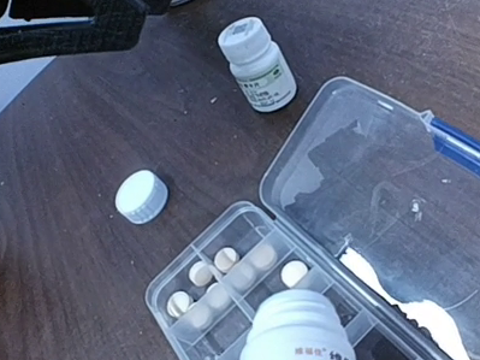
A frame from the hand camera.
If the white cap at <141, 195> rolls and bumps the small bottle at <259, 66>, does the small bottle at <259, 66> get pushed right or left as the camera sees it?
a. left b. right
-> b. right
To pass between the white cap at <141, 195> and the small bottle at <259, 66> without going around either, which side of the white cap at <141, 195> should the fingers skim past, right or left?
a. left b. right
-> b. right
